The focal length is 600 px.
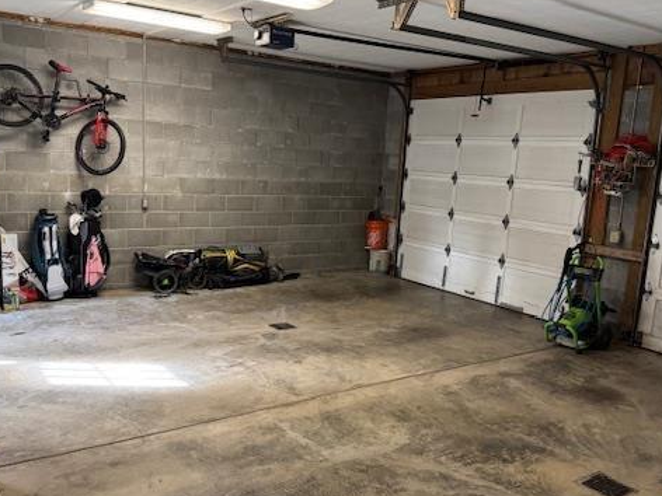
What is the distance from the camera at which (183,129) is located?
6.89 metres

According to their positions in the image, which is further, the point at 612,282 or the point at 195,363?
the point at 612,282

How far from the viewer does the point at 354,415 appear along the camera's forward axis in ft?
12.4

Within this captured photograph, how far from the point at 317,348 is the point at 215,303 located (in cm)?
171

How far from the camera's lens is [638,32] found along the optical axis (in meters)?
5.08

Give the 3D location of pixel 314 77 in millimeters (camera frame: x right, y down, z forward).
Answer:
(-209, -2196, 7806)

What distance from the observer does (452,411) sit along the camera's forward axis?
395 cm

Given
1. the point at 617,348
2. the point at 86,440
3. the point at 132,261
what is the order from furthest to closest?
the point at 132,261 → the point at 617,348 → the point at 86,440

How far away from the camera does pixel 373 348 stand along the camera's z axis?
16.8 ft

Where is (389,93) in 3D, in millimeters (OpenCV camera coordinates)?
(814, -2171, 8501)

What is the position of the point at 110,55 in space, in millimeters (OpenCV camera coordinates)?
(-2320, -2024, 6319)

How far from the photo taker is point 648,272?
563cm

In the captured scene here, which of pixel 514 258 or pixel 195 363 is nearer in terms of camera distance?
pixel 195 363

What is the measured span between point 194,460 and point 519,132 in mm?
5168

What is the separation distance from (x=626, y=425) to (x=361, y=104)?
5.54 metres

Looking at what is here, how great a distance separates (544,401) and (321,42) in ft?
13.5

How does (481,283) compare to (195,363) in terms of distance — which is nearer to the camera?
(195,363)

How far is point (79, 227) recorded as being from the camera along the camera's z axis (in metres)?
6.17

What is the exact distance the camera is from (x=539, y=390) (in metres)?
4.43

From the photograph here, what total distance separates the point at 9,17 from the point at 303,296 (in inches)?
159

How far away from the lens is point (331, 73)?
7823 millimetres

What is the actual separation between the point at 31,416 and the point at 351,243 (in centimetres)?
552

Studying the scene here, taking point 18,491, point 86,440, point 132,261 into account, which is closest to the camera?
point 18,491
